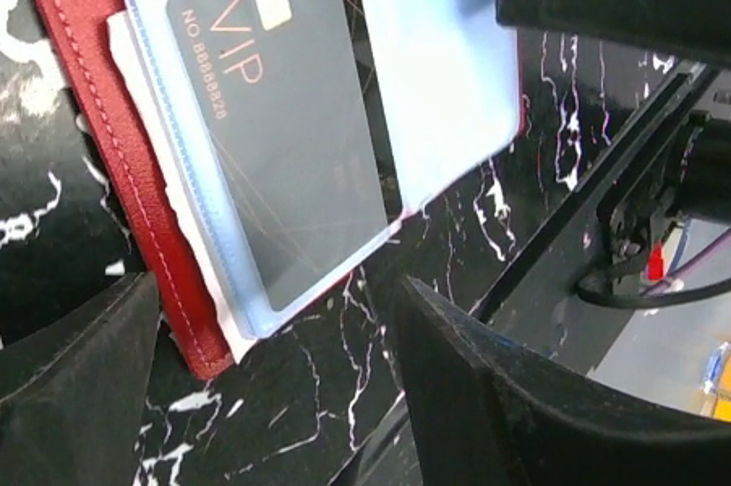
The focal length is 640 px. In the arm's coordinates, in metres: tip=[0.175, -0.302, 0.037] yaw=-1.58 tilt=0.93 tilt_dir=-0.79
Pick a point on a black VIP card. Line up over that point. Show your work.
Black VIP card: at (273, 38)
Going straight down, the gripper lands at: (239, 275)
Error right in the image ~ 0.008 m
Error up in the image ~ 0.057 m
Image right, in the arm's axes = (cos(yaw), sin(yaw)) = (cos(-1.58), sin(-1.58)) = (-0.009, -1.000)
Image up, in the arm's axes = (-sin(yaw), cos(yaw)) = (1.000, -0.009)
Move = error right * image right + error up * image up = 0.008 * (-0.009, -1.000) + 0.057 * (1.000, -0.009) = (0.057, -0.009) m
Goal = tip + move = (0.175, -0.302) + (0.057, -0.009) = (0.232, -0.311) m
Distance to move = sqrt(0.057**2 + (-0.009)**2) = 0.058 m
Lined up before moving (within 0.02 m)? 0.058 >= 0.02, so no
